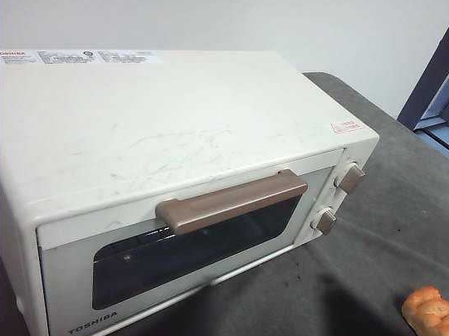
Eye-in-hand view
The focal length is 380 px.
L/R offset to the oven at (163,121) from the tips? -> 9.1 centimetres left
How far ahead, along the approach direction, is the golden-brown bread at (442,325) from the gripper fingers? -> 27.4 centimetres
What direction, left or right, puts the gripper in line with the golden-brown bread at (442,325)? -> right
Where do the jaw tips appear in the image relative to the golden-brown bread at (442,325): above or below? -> above
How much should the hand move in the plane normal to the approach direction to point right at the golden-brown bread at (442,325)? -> 21.1 centimetres right, then 24.0 centimetres down
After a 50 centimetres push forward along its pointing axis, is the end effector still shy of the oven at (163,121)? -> no
